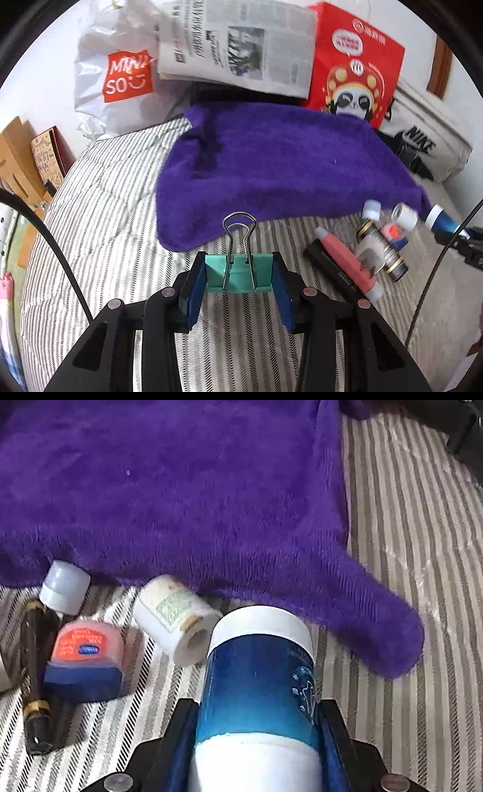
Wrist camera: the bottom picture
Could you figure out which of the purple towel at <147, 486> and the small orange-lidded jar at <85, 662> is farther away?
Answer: The purple towel sits farther back.
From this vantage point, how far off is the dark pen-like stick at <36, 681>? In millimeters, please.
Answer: Depth: 155 mm.
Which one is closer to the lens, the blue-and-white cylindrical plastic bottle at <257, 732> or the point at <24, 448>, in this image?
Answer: The blue-and-white cylindrical plastic bottle at <257, 732>.
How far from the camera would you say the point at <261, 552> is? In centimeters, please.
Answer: I'd say 16.0 cm.
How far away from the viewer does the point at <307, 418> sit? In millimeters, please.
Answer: Around 267 mm.
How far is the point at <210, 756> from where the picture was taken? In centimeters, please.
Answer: It's about 8.8 cm away.
